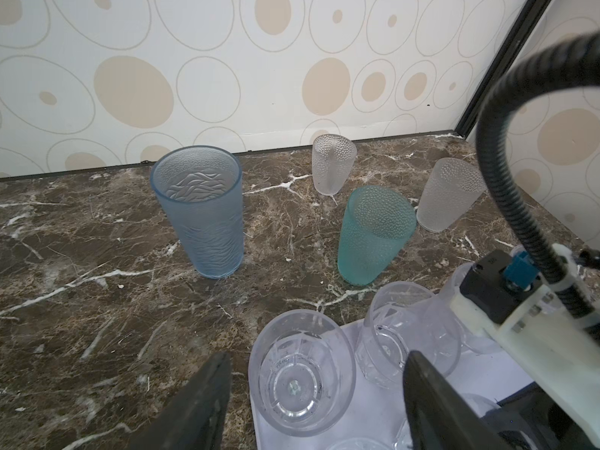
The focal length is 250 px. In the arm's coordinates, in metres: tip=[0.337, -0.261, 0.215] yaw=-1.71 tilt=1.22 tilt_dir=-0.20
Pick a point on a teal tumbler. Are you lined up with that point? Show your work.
Teal tumbler: pixel (394, 216)
Spot straight below the gripper: (287, 421)
Offset right in the picture ≈ 0.113 m
Offset up in the picture ≈ 0.182 m
Picture right, in the arm's axes = (cos(yaw), sin(yaw)) = (cos(-1.71), sin(-1.71)) = (-0.139, -0.990)
Picture up, in the arm's axes = (-sin(yaw), cos(yaw)) = (0.990, -0.139)
Move = offset right × picture right + offset up × picture up = 0.113 × (-0.139, -0.990) + 0.182 × (0.990, -0.139) = (0.164, -0.137) m
Target = tip + move = (0.337, -0.261) + (0.164, -0.137) = (0.501, -0.398) m
Distance to move = √(0.164² + (-0.137)²) = 0.214 m
Lined up (within 0.02 m)? 0.214 ≥ 0.02, so no
